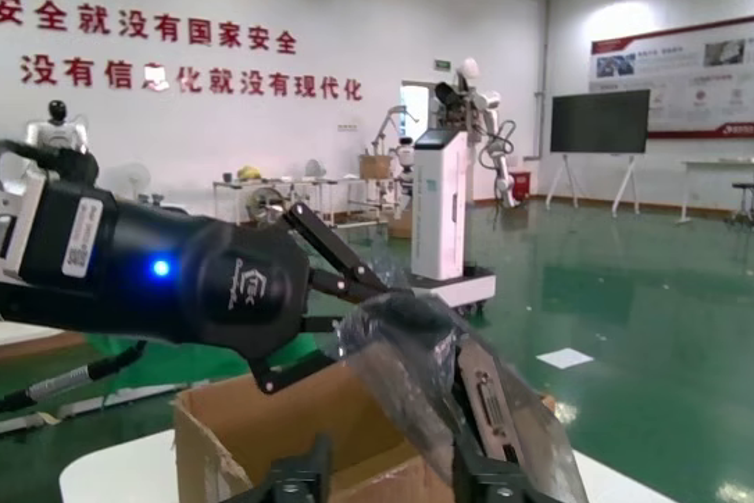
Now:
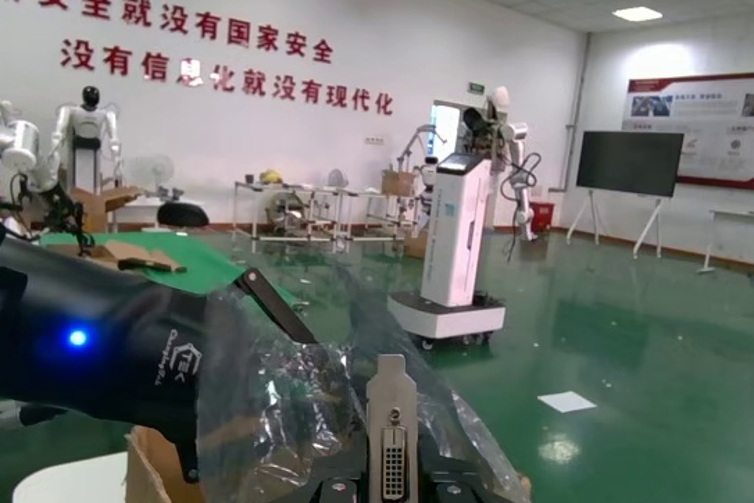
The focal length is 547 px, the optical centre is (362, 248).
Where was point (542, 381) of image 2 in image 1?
[538, 342]
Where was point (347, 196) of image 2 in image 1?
[327, 185]
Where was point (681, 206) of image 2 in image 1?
[653, 161]
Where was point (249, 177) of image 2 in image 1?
[226, 175]
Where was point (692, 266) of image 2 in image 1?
[669, 218]
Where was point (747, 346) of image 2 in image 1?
[730, 288]
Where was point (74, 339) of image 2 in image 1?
[157, 270]
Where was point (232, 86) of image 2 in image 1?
[199, 87]
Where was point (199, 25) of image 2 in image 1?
[158, 28]
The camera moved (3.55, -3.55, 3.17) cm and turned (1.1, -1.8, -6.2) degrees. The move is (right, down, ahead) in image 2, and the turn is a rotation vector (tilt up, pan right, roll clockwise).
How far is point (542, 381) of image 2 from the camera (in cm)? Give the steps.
Same point in image 1: (538, 342)
Lens distortion: small
Without the rotation = (538, 342) rotated by (-1.1, 1.8, 6.2) degrees = (546, 374)
Disparity in y = 374 - 381 = -7 px, too small to triangulate
Depth ≈ 305.5 cm
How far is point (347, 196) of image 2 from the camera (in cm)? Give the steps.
Same point in image 1: (327, 185)
Lens distortion: small
Without the rotation = (327, 185) rotated by (-1.1, 1.8, 6.2) degrees = (351, 193)
Disparity in x = 351 - 347 = 4 px, too small to triangulate
Depth ≈ 649.9 cm
